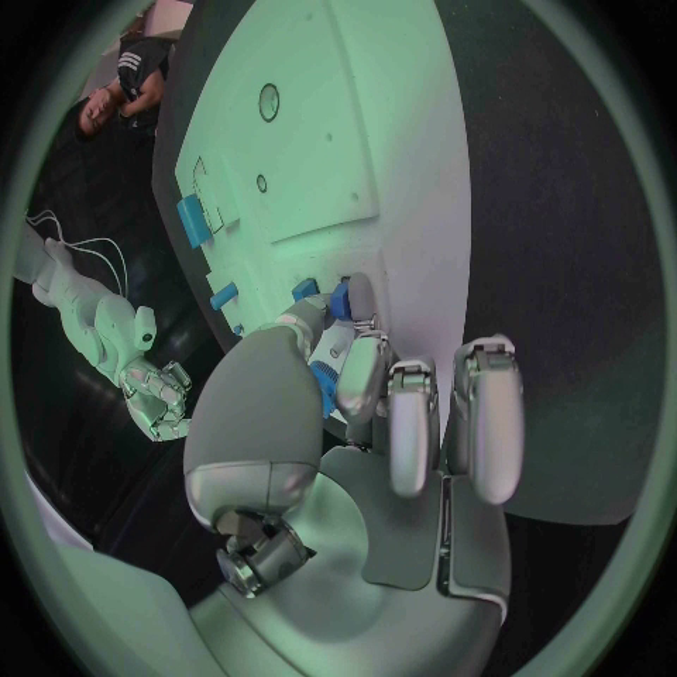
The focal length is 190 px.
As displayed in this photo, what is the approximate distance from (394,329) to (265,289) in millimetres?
147

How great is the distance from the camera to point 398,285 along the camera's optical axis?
121mm

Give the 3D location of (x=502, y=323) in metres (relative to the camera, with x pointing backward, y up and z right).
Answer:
(-0.098, 0.008, 0.106)

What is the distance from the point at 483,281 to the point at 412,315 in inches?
1.98

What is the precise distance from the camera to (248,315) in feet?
0.84

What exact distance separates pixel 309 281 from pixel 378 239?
6.0 centimetres

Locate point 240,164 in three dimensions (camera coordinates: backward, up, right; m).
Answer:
(-0.126, 0.122, -0.088)

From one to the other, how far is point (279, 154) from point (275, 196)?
0.03 meters

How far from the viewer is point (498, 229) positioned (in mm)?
77

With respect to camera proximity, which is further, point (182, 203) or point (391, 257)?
point (182, 203)

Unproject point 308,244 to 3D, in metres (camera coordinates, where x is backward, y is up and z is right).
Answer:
(-0.140, 0.058, -0.025)

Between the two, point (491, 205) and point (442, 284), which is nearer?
point (491, 205)

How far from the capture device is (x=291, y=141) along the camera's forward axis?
0.10 m

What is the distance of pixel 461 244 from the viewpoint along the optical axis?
0.09 metres

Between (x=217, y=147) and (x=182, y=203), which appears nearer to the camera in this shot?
(x=217, y=147)

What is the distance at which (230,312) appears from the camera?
0.29m

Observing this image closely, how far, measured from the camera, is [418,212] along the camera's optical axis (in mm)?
92

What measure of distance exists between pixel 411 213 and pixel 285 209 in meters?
0.09

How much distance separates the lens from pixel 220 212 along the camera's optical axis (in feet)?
0.50

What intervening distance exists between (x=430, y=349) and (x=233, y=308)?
279mm

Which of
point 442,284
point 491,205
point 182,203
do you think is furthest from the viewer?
point 182,203

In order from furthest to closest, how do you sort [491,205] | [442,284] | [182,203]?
[182,203] → [442,284] → [491,205]

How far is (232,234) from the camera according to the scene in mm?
192
